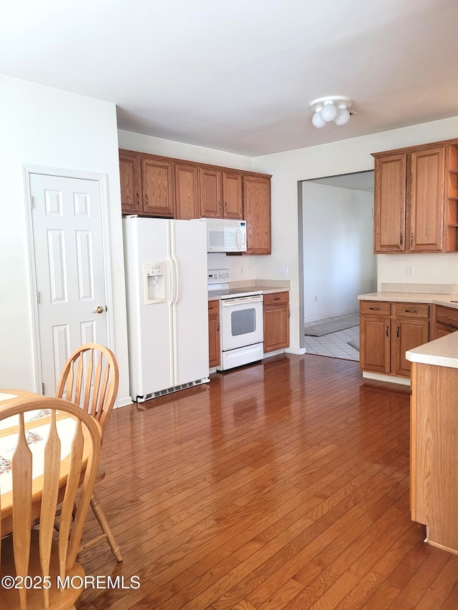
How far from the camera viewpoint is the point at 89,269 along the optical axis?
398 centimetres

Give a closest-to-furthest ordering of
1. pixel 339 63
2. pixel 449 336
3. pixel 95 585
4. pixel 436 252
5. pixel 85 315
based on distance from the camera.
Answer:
pixel 95 585
pixel 449 336
pixel 339 63
pixel 85 315
pixel 436 252

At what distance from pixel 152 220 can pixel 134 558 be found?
2.97 metres

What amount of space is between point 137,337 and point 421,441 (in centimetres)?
280

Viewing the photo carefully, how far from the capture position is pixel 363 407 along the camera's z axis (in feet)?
13.3

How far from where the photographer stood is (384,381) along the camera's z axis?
4.85m

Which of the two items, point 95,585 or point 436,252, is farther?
point 436,252

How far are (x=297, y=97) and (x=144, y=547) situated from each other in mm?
3570

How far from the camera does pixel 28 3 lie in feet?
7.92

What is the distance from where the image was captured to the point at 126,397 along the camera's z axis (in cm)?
432

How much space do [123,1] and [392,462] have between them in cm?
313

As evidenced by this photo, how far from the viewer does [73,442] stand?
127cm

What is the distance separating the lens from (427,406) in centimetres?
212

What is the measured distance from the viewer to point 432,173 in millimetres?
4523

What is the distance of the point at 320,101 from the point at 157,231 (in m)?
1.88

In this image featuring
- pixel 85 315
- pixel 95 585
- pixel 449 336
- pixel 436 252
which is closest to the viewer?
pixel 95 585

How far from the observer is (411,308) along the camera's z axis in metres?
4.44

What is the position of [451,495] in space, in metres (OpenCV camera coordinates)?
(1.01, 0.86, 2.07)

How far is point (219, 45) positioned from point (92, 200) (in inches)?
66.3

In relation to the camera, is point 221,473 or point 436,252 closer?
point 221,473

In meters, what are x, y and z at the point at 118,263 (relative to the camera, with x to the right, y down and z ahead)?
(-1.01, -0.38, 4.20)

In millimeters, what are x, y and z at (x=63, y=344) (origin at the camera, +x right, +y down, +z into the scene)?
(-1386, 329, 3824)

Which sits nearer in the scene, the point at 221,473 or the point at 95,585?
the point at 95,585
